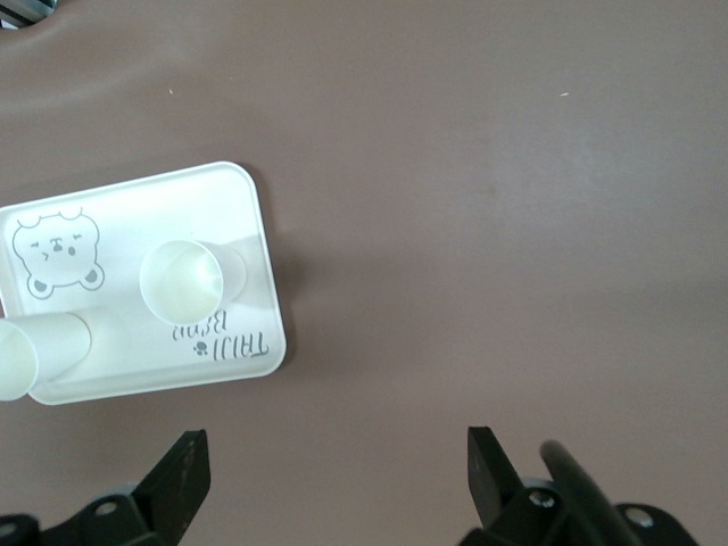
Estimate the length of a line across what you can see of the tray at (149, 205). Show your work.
Physical size ≈ 22.5 cm
Opposite edges: (117, 184), (146, 391)
Size in the image = √((146 − 117)² + (391 − 184)²) = 209 px
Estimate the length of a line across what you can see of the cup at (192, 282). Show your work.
Physical size ≈ 9.7 cm
Opposite edges: (140, 282), (245, 282)
Size in the image = 245 − 140 = 105 px
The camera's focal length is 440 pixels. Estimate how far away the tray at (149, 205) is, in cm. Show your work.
Depth = focal length × physical size ÷ size in the image = 440 × 22.5 ÷ 209 = 47.4 cm
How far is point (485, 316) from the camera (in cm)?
43.2
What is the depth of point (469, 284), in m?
0.431
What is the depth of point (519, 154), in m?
0.412
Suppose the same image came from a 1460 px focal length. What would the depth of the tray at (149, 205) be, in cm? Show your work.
Depth = focal length × physical size ÷ size in the image = 1460 × 22.5 ÷ 209 = 157.2 cm
